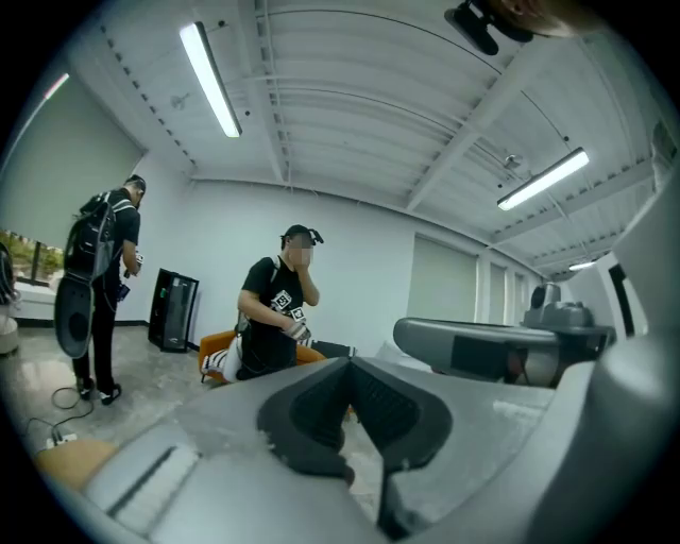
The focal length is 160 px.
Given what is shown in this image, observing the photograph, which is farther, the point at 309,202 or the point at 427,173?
the point at 309,202

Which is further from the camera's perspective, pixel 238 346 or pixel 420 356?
pixel 238 346

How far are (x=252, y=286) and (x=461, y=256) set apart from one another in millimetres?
3106

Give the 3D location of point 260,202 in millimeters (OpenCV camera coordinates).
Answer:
(-1273, -1126, 2100)

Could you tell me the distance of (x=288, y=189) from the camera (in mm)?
2181

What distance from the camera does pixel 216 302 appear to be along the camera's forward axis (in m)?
1.83

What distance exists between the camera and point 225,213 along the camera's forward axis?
2.01 m

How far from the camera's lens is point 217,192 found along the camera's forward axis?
203.1 cm

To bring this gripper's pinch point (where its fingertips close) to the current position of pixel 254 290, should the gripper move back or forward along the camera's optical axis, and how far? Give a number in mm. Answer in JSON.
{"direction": "forward", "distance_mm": 655}

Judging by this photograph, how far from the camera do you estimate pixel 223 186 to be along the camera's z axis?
81.11 inches

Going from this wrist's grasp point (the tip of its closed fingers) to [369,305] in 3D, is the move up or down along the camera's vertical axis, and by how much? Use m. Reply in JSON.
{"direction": "down", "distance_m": 0.315}

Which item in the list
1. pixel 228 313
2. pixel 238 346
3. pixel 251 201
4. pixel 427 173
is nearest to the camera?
pixel 238 346

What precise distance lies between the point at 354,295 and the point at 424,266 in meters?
1.21

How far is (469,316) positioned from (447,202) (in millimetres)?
1923

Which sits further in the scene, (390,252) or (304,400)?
(390,252)

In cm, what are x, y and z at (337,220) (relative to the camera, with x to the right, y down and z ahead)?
(-12.3, -81.2, 219.4)

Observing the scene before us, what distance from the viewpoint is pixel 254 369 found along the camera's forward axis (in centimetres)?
78.3

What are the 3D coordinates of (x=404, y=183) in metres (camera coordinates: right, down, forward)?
(0.789, -1.280, 1.916)

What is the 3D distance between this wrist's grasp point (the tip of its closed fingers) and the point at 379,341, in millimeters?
2102

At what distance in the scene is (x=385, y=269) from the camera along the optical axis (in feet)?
7.13

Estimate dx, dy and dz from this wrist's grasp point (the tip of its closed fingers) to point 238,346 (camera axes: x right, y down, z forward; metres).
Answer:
(-0.669, 0.374, 0.722)

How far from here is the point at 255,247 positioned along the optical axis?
2.01 meters

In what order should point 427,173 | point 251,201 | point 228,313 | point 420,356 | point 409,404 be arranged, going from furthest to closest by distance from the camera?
point 251,201, point 228,313, point 427,173, point 420,356, point 409,404

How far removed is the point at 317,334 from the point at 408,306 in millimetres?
1321

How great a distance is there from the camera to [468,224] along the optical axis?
2291mm

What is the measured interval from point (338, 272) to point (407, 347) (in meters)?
2.00

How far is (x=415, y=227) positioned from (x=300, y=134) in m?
2.04
